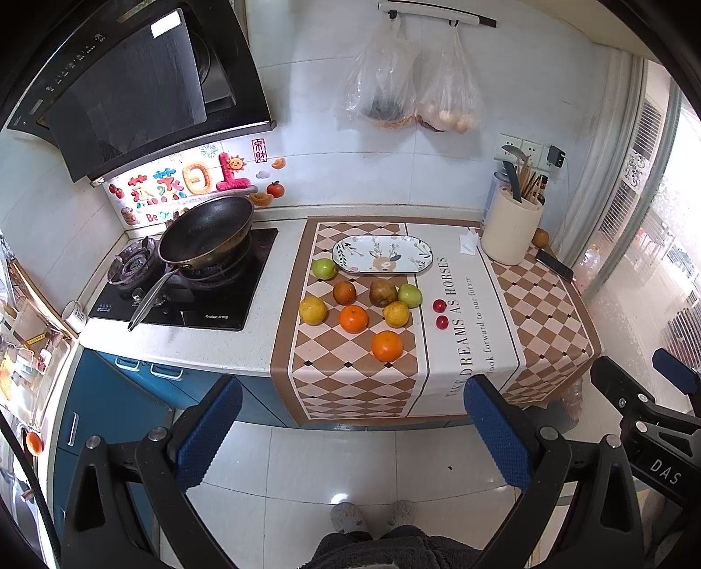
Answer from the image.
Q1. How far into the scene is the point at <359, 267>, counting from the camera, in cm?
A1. Its depth is about 72.0 centimetres.

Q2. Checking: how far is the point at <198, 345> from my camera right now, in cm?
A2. Close to 57.7 centimetres.

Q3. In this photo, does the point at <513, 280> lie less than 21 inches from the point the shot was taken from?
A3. no

